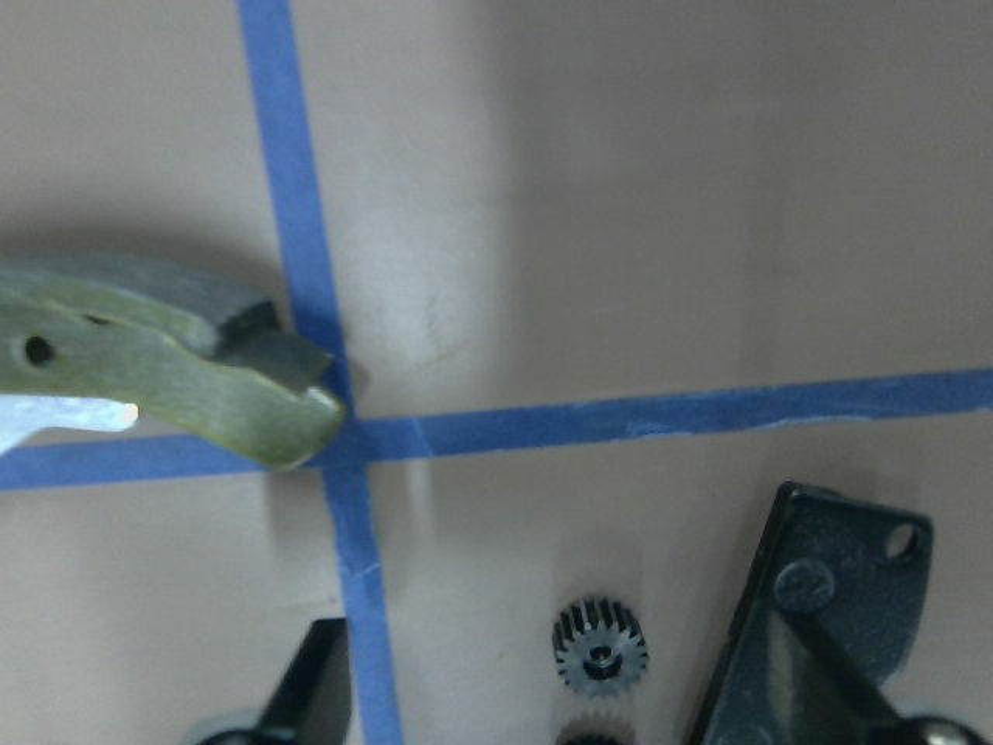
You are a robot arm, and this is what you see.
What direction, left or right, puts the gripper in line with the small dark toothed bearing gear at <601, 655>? right
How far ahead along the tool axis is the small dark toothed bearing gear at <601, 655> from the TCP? about 0.4 in
